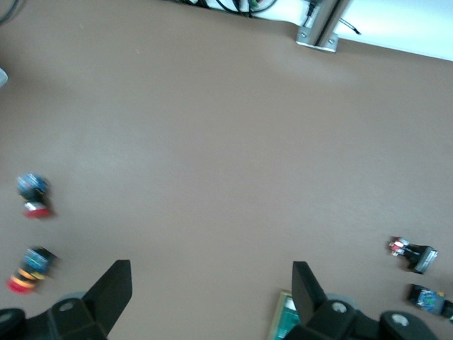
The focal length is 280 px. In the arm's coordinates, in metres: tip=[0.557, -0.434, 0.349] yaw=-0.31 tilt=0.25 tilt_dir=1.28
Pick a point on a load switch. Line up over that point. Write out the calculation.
Load switch: at (284, 320)
Where the gripper would land: (225, 236)
Offset right in the image ~ 0.099 m
Offset up in the image ~ -0.141 m
Image right, in the arm's axes = (cos(yaw), sin(yaw)) = (cos(-0.31), sin(-0.31)) = (0.952, -0.305)
Image up, in the arm's axes = (-sin(yaw), cos(yaw)) = (0.305, 0.952)
Move = offset right * image right + offset up * image up = 0.099 * (0.952, -0.305) + (-0.141) * (0.305, 0.952) = (0.051, -0.164) m
Target = tip + move = (0.557, -0.434) + (0.051, -0.164) = (0.608, -0.598) m
Distance to move = sqrt(0.051**2 + (-0.164)**2) = 0.172 m
Lined up before the move (within 0.02 m)? 0.172 >= 0.02, so no
